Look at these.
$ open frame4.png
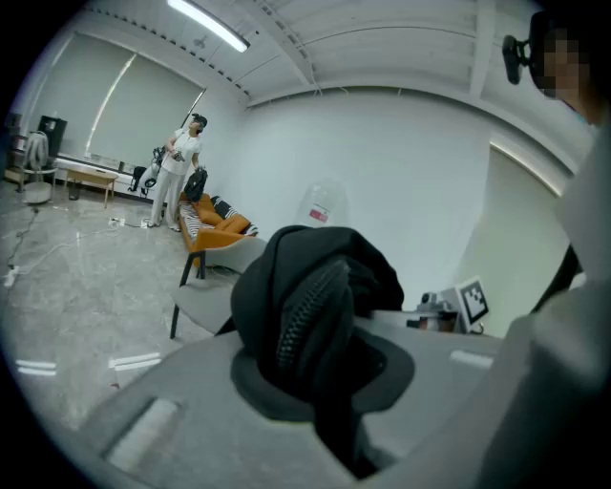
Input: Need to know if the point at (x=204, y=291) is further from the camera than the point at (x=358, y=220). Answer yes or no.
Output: no
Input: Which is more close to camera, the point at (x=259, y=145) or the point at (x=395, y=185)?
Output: the point at (x=395, y=185)
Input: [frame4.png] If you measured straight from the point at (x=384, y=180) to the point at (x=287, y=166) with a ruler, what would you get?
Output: ~109.7 centimeters
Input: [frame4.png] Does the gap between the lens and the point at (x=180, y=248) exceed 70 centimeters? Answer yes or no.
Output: yes
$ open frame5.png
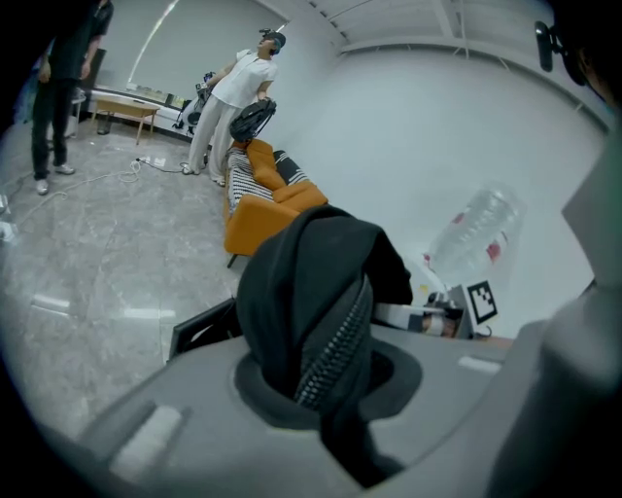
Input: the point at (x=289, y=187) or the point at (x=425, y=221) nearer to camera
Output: the point at (x=425, y=221)
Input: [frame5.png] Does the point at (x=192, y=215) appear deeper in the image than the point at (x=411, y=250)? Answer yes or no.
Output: yes
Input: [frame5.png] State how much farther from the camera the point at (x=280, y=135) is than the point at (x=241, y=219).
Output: ~130.7 centimeters
